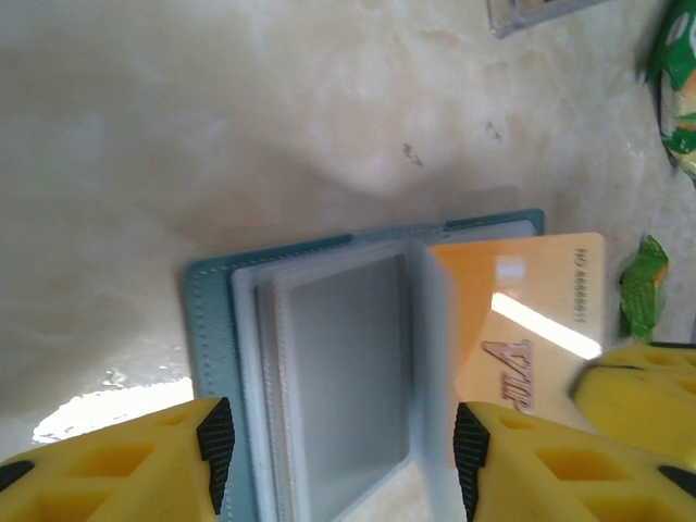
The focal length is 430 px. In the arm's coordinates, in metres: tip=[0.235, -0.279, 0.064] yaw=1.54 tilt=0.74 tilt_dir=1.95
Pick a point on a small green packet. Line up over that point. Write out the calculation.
Small green packet: at (644, 277)
Going straight down, the gripper lands at: (247, 356)
Gap right in the picture ≈ 0.311 m
Gap up in the picture ≈ -0.014 m, ignoring height (the point only appears above the landing spot because of the viewpoint)
Picture right, in the arm's axes = (cos(yaw), sin(yaw)) = (cos(1.54), sin(1.54)) = (0.031, 1.000)
Picture up, in the arm's axes = (-sin(yaw), cos(yaw)) = (-1.000, 0.031)
Move = gap right × picture right + gap up × picture up = 0.311 × (0.031, 1.000) + (-0.014) × (-1.000, 0.031) = (0.024, 0.311) m
Goal = tip + move = (0.235, -0.279) + (0.024, 0.311) = (0.259, 0.032) m
Length of the move = √(0.024² + 0.311²) = 0.312 m
Lined up to begin with (within 0.02 m)? 0.312 ≥ 0.02, so no
